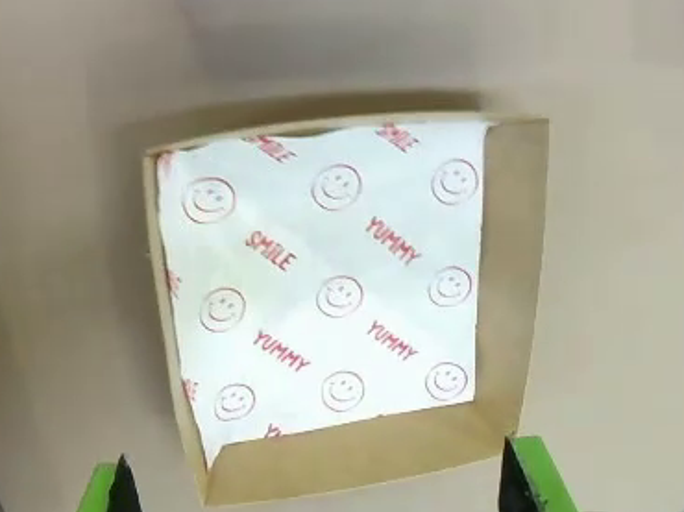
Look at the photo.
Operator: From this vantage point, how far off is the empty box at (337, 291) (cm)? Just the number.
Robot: 25.4
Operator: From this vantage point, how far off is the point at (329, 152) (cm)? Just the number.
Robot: 23.1
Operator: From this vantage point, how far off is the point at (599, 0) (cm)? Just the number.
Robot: 23.0
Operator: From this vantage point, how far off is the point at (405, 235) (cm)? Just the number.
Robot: 25.2
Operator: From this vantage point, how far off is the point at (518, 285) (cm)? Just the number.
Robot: 24.5
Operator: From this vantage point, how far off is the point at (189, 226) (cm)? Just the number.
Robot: 22.6
